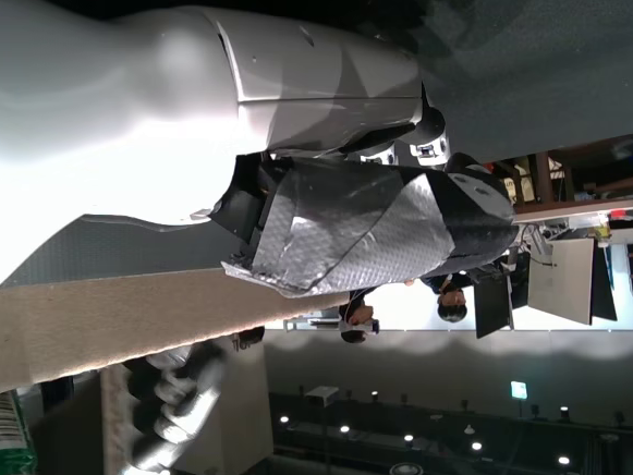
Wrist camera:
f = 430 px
The spot at pixel x=153, y=114 and the spot at pixel x=293, y=173 differ in depth, and the closer of them is the spot at pixel x=153, y=114.
The spot at pixel x=167, y=107 and the spot at pixel x=323, y=191 differ in depth, and the closer of them is the spot at pixel x=167, y=107.
The spot at pixel x=251, y=86 and the spot at pixel x=141, y=105 differ in depth, and the closer of them is the spot at pixel x=141, y=105.
The distance between the lens and the spot at pixel x=125, y=51 is 97mm.
